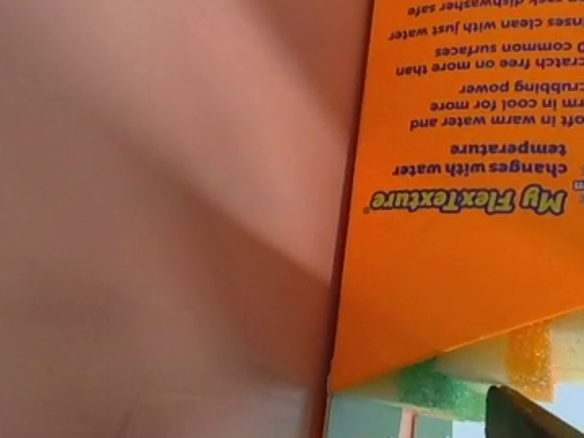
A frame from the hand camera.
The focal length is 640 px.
depth at the spot at pixel (505, 114) (centimeters) = 12.8
the spot at pixel (226, 349)-the spot at pixel (498, 350) closer to camera = spot at pixel (226, 349)
the spot at pixel (514, 293) to the spot at pixel (301, 425) dist (centimeters) = 4.8
